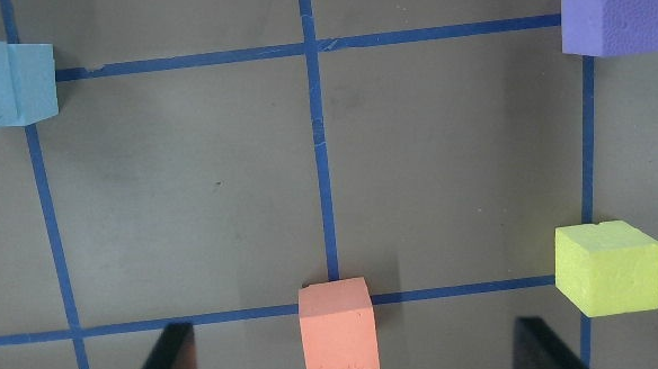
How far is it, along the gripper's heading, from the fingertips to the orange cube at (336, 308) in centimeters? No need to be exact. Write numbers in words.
Twenty-seven centimetres
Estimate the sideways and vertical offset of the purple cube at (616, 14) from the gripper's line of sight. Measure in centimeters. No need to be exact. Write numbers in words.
Right by twenty-one centimetres, then up by thirteen centimetres
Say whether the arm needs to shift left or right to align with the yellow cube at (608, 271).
Right
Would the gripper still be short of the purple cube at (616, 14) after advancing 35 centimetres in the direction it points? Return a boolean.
False
